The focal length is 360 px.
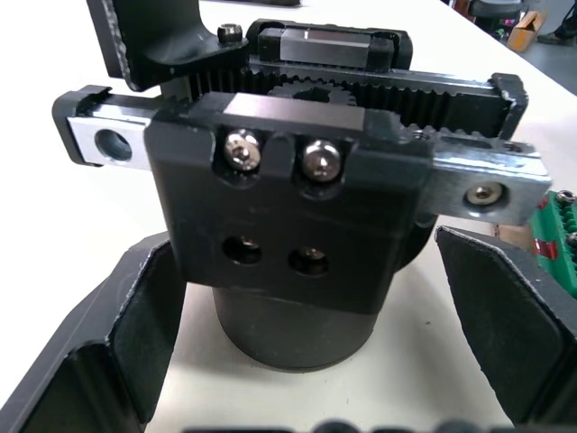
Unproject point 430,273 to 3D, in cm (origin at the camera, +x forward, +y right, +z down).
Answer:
(11.1, 4.4, 1.9)

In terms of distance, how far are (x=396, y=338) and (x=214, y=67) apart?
0.262ft

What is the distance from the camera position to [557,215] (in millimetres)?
112

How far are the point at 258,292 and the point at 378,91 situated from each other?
0.045 metres

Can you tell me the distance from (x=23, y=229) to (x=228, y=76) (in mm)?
94

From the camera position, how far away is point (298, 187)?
0.050 m

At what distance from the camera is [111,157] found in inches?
2.53

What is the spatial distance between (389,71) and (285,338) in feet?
0.204

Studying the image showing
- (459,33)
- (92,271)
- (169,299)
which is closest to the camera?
(169,299)

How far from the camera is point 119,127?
6.0cm

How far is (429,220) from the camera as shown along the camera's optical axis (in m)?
0.064

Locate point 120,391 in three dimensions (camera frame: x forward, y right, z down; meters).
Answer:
(0.060, -0.029, 0.030)

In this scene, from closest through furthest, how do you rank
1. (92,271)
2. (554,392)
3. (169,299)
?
(554,392) → (169,299) → (92,271)

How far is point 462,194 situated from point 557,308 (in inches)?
1.03

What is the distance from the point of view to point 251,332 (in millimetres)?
84

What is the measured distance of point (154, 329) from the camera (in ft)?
0.234

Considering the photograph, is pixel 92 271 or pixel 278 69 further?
pixel 92 271

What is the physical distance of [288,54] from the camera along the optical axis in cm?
7.5

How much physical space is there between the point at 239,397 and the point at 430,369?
1.88 inches

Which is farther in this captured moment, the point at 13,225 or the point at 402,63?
the point at 13,225

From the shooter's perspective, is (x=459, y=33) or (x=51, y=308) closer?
(x=51, y=308)

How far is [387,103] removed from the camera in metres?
0.072

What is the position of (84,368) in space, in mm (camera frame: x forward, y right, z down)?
(56, -32, 24)
